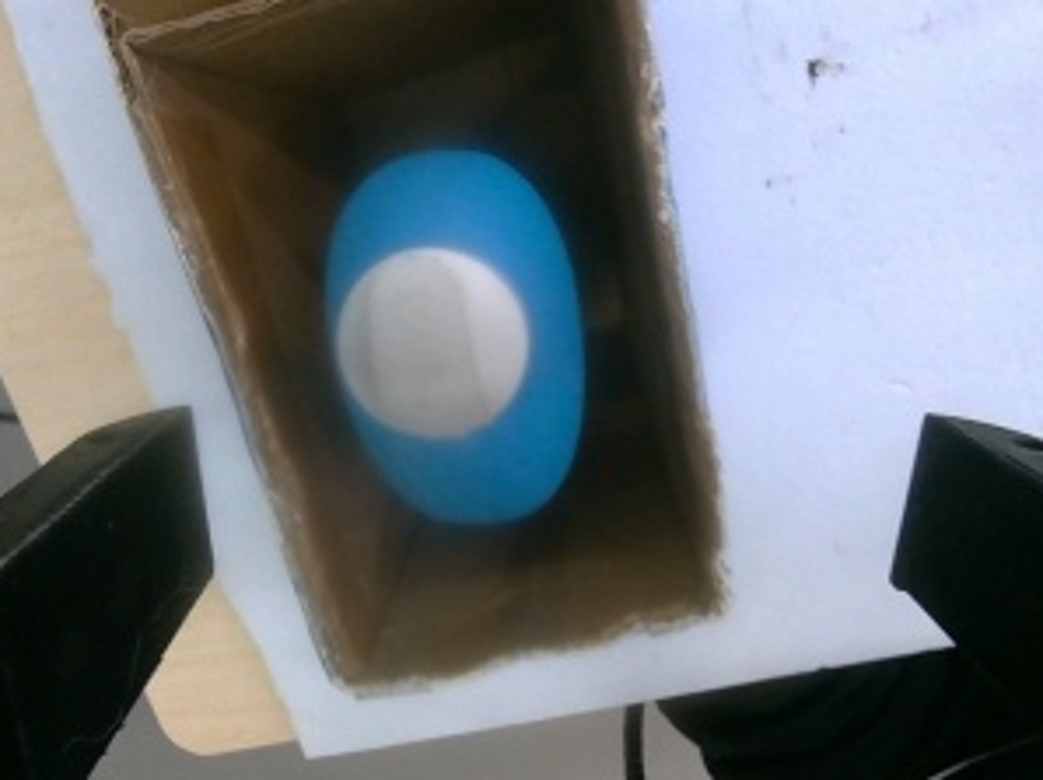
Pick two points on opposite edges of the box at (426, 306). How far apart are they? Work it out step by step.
True span ≈ 9.7 cm
Opposite edges: (220, 349), (676, 254)
Span in pixels = sqrt((676 - 220)^2 + (349 - 254)^2) = 466 px
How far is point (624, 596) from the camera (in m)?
0.182
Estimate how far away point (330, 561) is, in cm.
19.0
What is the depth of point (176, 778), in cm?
125.8
